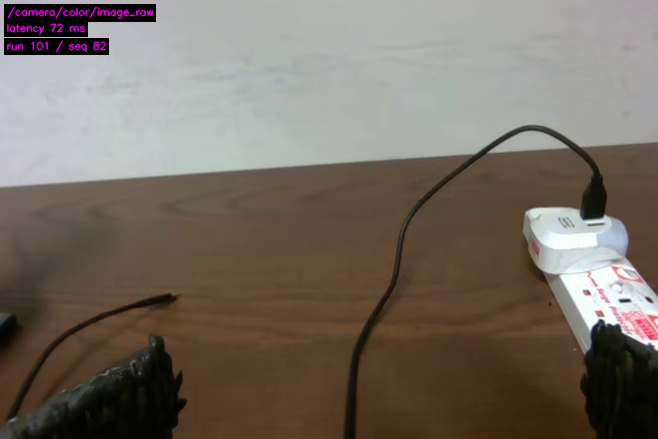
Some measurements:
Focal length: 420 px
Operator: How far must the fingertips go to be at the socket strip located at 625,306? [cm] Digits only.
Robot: 26.7
